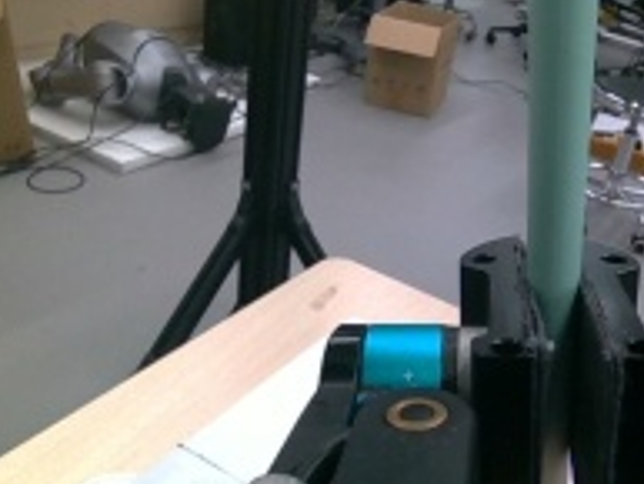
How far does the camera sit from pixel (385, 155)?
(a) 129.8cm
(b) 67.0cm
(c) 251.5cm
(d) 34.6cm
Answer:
c
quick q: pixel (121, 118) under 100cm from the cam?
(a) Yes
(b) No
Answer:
b
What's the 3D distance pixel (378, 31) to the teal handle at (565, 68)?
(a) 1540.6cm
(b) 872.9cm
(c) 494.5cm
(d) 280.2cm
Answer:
d
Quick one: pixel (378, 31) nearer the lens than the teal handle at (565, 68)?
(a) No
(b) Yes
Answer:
a
